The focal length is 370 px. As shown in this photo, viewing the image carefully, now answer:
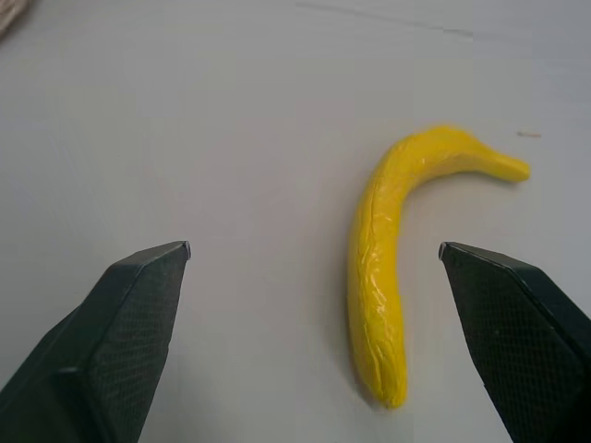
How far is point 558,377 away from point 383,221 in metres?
0.109

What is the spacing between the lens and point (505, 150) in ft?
0.767

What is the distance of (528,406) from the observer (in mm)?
65

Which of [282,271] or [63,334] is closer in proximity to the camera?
[63,334]

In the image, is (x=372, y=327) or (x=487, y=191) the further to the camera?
(x=487, y=191)

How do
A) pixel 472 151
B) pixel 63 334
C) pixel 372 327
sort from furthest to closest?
pixel 472 151, pixel 372 327, pixel 63 334

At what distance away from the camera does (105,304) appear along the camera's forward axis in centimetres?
6.2

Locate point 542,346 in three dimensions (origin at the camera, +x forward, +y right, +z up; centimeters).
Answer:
(6.2, 4.3, -2.2)

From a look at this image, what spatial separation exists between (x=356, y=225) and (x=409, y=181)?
0.038 meters

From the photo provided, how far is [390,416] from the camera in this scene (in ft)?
0.498

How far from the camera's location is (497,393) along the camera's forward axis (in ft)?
0.242

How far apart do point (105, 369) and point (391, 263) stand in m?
0.124

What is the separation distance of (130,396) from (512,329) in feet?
0.237

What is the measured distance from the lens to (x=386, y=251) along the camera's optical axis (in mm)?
158

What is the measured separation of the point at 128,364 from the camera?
0.063 m

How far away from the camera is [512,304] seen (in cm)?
7.0

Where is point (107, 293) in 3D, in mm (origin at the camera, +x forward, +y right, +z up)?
(64, -32, -13)

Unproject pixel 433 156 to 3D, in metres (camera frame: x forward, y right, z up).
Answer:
(0.191, 0.076, 0.034)

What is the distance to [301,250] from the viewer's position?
0.618 ft

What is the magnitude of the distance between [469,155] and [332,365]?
0.133 meters

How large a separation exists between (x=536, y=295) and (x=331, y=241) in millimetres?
129

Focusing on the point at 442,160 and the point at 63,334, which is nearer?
the point at 63,334

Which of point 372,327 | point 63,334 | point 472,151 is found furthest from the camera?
point 472,151
